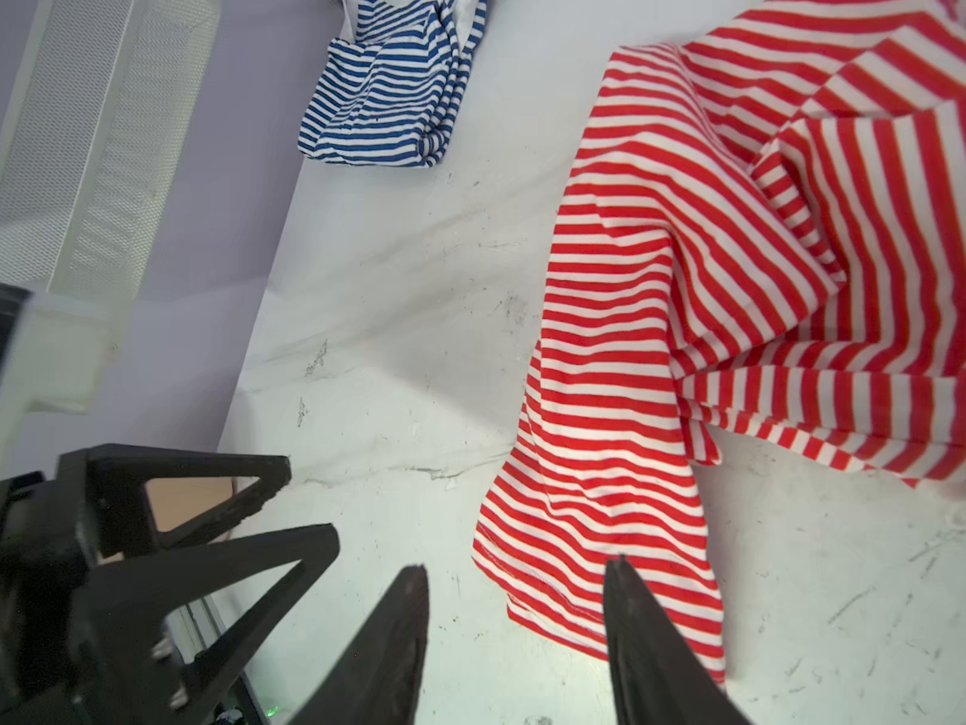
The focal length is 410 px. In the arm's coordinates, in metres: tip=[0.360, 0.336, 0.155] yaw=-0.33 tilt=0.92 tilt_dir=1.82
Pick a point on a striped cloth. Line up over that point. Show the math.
Striped cloth: at (806, 288)
Going straight down, the gripper lands at: (662, 532)
Error right in the picture ≈ 0.068 m
Error up in the picture ≈ 0.090 m
Picture right, in the arm's axes = (cos(yaw), sin(yaw)) = (cos(-0.33), sin(-0.33)) = (0.946, -0.324)
Picture up, in the arm's axes = (-sin(yaw), cos(yaw)) = (0.324, 0.946)
Move = error right × picture right + error up × picture up = 0.068 × (0.946, -0.324) + 0.090 × (0.324, 0.946) = (0.093, 0.063) m
Goal = tip + move = (0.360, 0.336) + (0.093, 0.063) = (0.453, 0.399) m
Length of the move = √(0.093² + 0.063²) = 0.112 m
Lined up before moving (within 0.02 m)? 0.112 ≥ 0.02, so no
